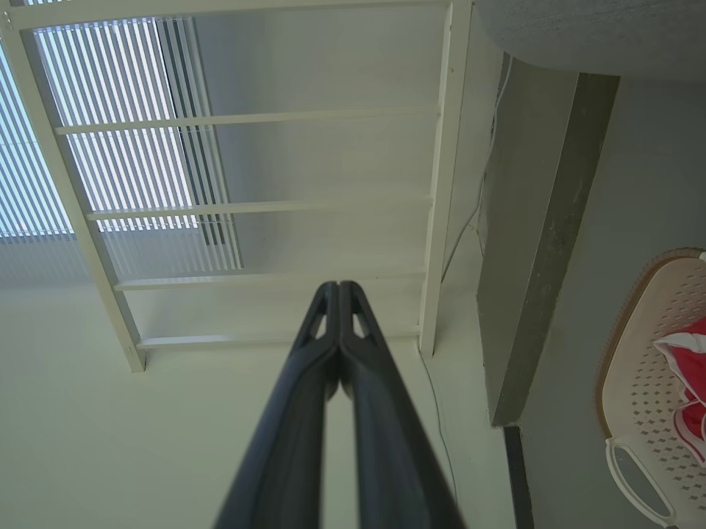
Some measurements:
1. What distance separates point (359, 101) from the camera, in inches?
33.4 inches
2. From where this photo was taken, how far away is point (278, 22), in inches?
29.6 inches
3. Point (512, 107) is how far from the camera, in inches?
33.8 inches
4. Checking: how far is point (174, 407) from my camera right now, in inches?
39.6 inches
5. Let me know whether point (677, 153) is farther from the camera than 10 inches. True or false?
true
